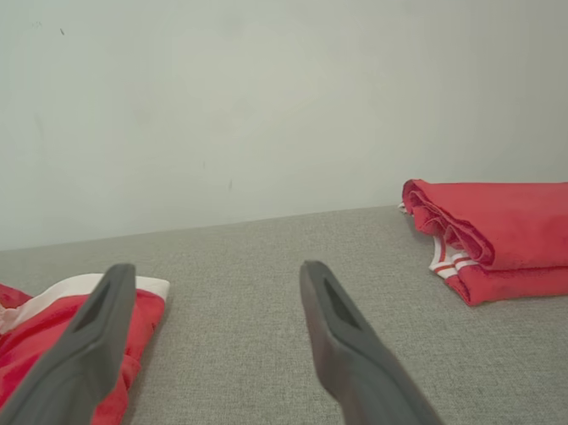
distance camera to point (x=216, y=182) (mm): 649
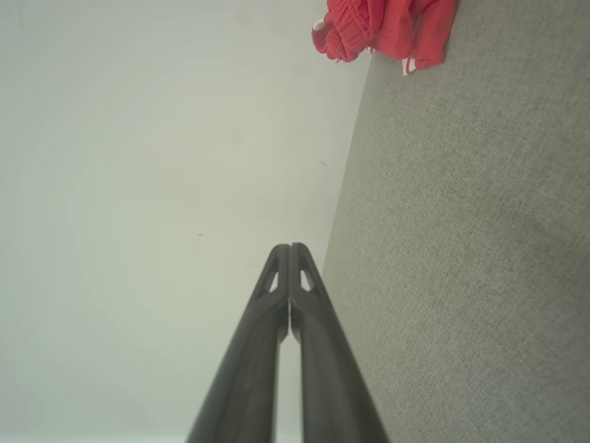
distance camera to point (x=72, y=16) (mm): 473
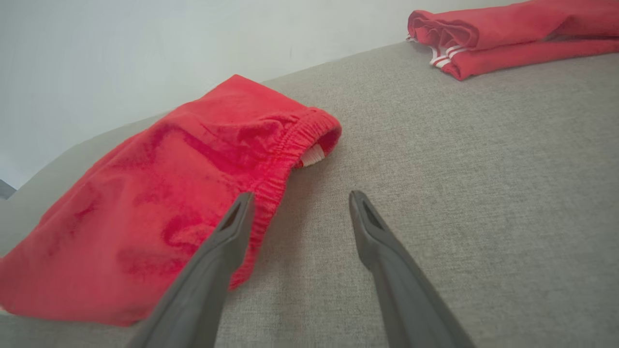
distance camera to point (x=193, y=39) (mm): 530
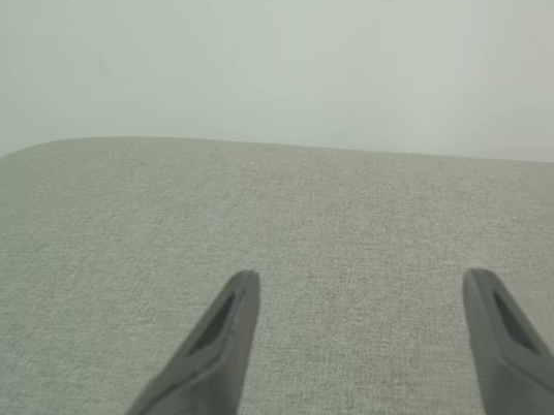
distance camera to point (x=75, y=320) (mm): 256
